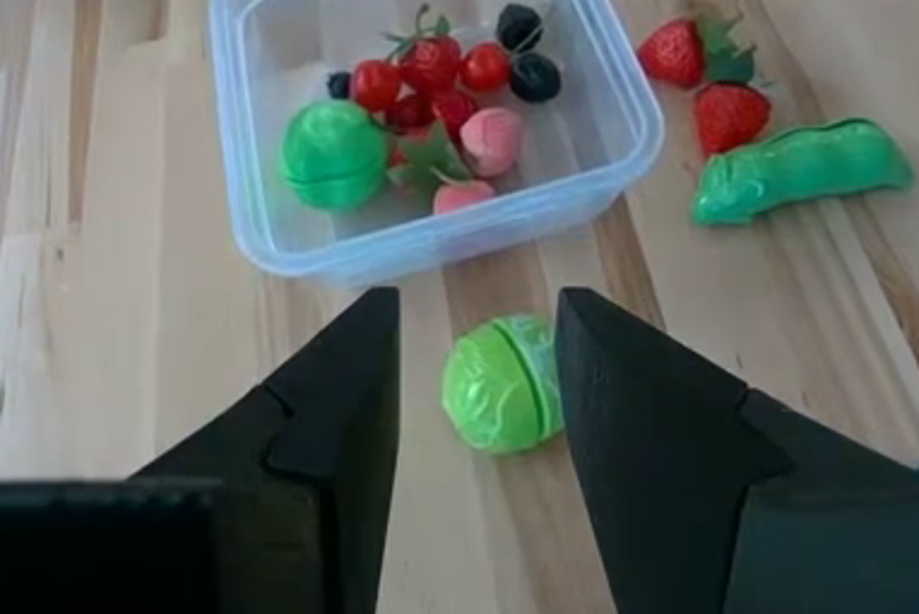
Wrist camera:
[request] How far does the arm still need to advance before the fingertips are even with the long green pod? A rough figure will do. Tell me briefly.
[reply] 8 inches from the fingertips.
[request] Would a 20 inches advance of the TCP along its approach vector fall short of the tupperware?
[reply] No.
[request] In the end effector frame, what up/down move lines me up with the green cabbage-like ball? A rough figure will do. Tell me briefly.
[reply] Move 4 inches down.
[request] My fingers vs the long green pod: how far apart, left to right? A rough figure will do. Tell me briefly.
[reply] Around 6 inches right.
